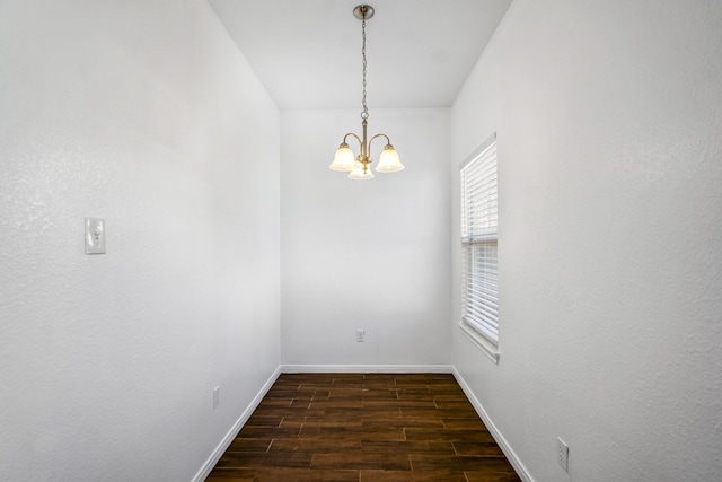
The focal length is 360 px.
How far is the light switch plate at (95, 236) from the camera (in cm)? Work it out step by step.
Endpoints: (95, 217), (95, 255)
Actual size ≈ 12.5 cm
Size in pixels = 255 − 217 = 38 px
Distance = focal length × actual size ÷ size in pixels = 360 × 12.5 ÷ 38 = 118.4 cm
